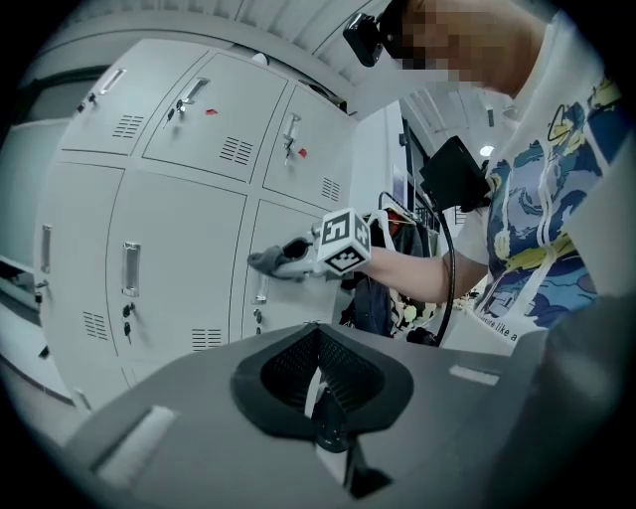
> Say the depth of point (356, 174).
A. 2372 millimetres
B. 1173 millimetres
B.
> What's the difference between how far point (309, 307) is and how far point (252, 271) is from the camera?
A. 173 millimetres
B. 96 millimetres
B.
> Could you figure out which of point (411, 244) and point (180, 213) is farther away?
A. point (180, 213)
B. point (411, 244)
B.
> Distance between point (411, 244) and point (356, 174) please
A. 513 millimetres
B. 362 millimetres
C. 727 millimetres
D. 1031 millimetres
C.
